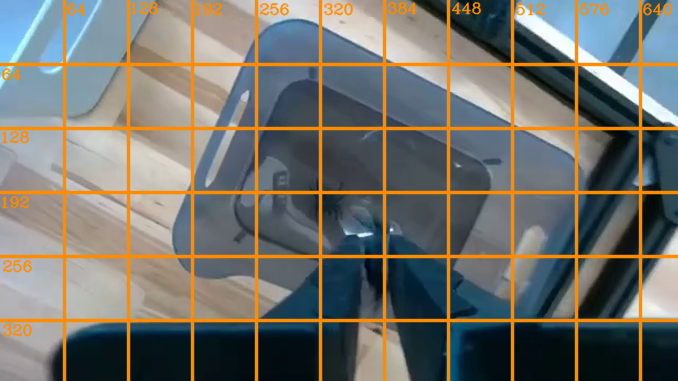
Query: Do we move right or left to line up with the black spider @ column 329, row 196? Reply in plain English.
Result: Left!
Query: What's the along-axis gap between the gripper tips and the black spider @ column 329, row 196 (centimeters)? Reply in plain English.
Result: 14.1 cm forward.
